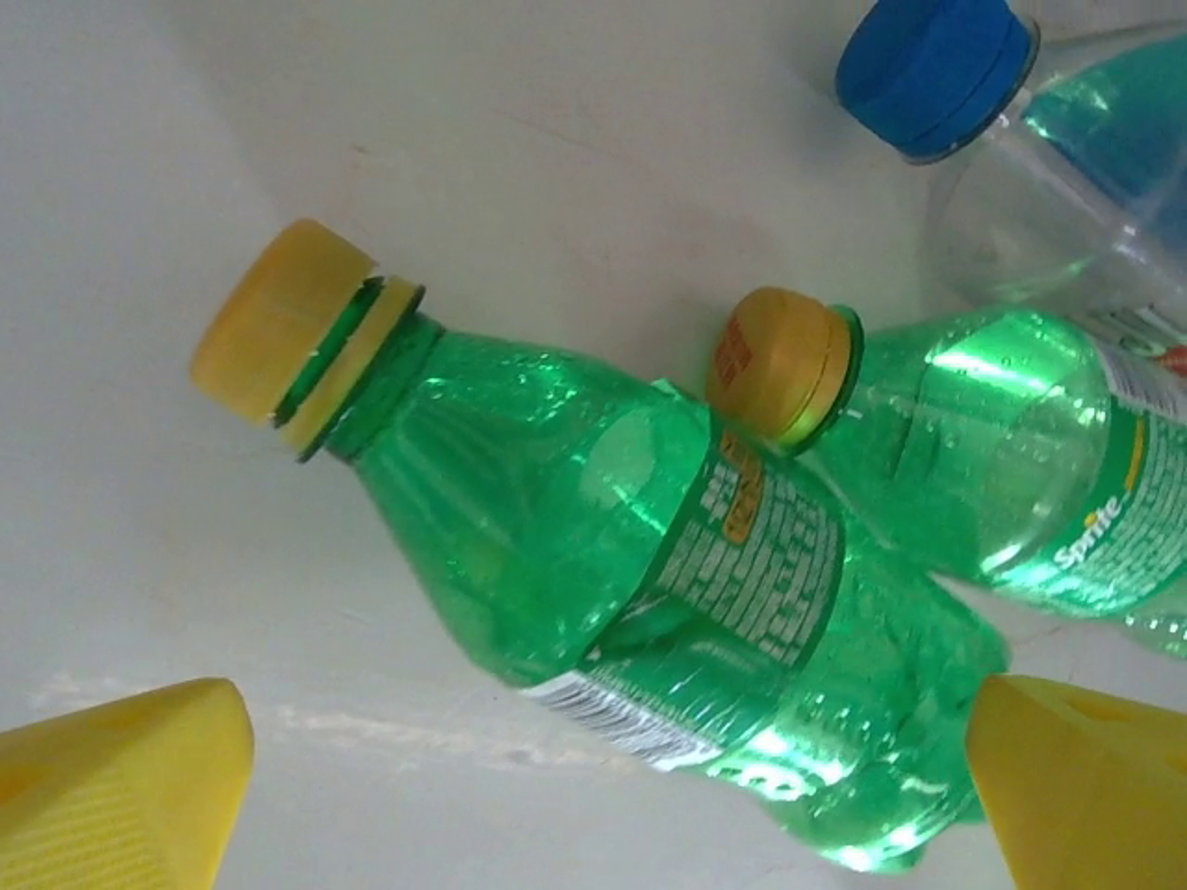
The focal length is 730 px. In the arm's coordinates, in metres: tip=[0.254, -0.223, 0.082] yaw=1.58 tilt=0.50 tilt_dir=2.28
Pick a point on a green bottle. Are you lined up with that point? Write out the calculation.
Green bottle: pixel (650, 573)
Spot straight below the gripper: (580, 685)
Offset right in the image ≈ 0.008 m
Offset up in the image ≈ 0.017 m
Image right, in the arm's axes = (cos(yaw), sin(yaw)) = (cos(1.58), sin(1.58)) = (-0.009, 1.000)
Image up, in the arm's axes = (-sin(yaw), cos(yaw)) = (-1.000, -0.009)
Move = offset right · image right + offset up · image up = 0.008 · (-0.009, 1.000) + 0.017 · (-1.000, -0.009) = (-0.017, 0.008) m
Goal = tip + move = (0.254, -0.223) + (-0.017, 0.008) = (0.237, -0.215) m
Length of the move = √((-0.017)² + 0.008²) = 0.019 m
Lined up (within 0.02 m)? 0.019 < 0.02, so yes
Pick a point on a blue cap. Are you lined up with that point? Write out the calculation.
Blue cap: pixel (930, 69)
Spot straight below the gripper: (580, 685)
Offset right in the image ≈ 0.076 m
Offset up in the image ≈ 0.096 m
Image right, in the arm's axes = (cos(yaw), sin(yaw)) = (cos(1.58), sin(1.58)) = (-0.009, 1.000)
Image up, in the arm's axes = (-sin(yaw), cos(yaw)) = (-1.000, -0.009)
Move = offset right · image right + offset up · image up = 0.076 · (-0.009, 1.000) + 0.096 · (-1.000, -0.009) = (-0.097, 0.075) m
Goal = tip + move = (0.254, -0.223) + (-0.097, 0.075) = (0.157, -0.148) m
Length of the move = √((-0.097)² + 0.075²) = 0.123 m
Lined up (within 0.02 m)? 0.123 ≥ 0.02, so no
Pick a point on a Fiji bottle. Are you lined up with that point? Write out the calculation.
Fiji bottle: pixel (1052, 143)
Spot straight below the gripper: (580, 685)
Offset right in the image ≈ 0.103 m
Offset up in the image ≈ 0.084 m
Image right, in the arm's axes = (cos(yaw), sin(yaw)) = (cos(1.58), sin(1.58)) = (-0.009, 1.000)
Image up, in the arm's axes = (-sin(yaw), cos(yaw)) = (-1.000, -0.009)
Move = offset right · image right + offset up · image up = 0.103 · (-0.009, 1.000) + 0.084 · (-1.000, -0.009) = (-0.085, 0.102) m
Goal = tip + move = (0.254, -0.223) + (-0.085, 0.102) = (0.169, -0.121) m
Length of the move = √((-0.085)² + 0.102²) = 0.133 m
Lined up (within 0.02 m)? 0.133 ≥ 0.02, so no
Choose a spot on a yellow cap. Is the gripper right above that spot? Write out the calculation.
Yellow cap: pixel (785, 347)
Spot straight below the gripper: (580, 685)
Offset right in the image ≈ 0.049 m
Offset up in the image ≈ 0.047 m
Image right, in the arm's axes = (cos(yaw), sin(yaw)) = (cos(1.58), sin(1.58)) = (-0.009, 1.000)
Image up, in the arm's axes = (-sin(yaw), cos(yaw)) = (-1.000, -0.009)
Move = offset right · image right + offset up · image up = 0.049 · (-0.009, 1.000) + 0.047 · (-1.000, -0.009) = (-0.047, 0.049) m
Goal = tip + move = (0.254, -0.223) + (-0.047, 0.049) = (0.207, -0.174) m
Length of the move = √((-0.047)² + 0.049²) = 0.068 m
Lined up (within 0.02 m)? 0.068 ≥ 0.02, so no
